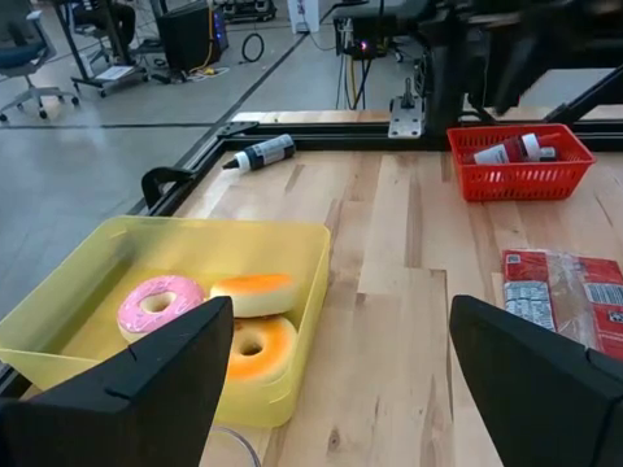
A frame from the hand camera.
the spot at <549, 215> z-depth (inches)	20
more remote of the spot at <5, 101> and the bin at <44, 340>	spot at <5, 101>
nearest pick (the spot at <293, 361>, the spot at <152, 427>)	spot at <152, 427>
the spot at <613, 366> depth (inches)	3
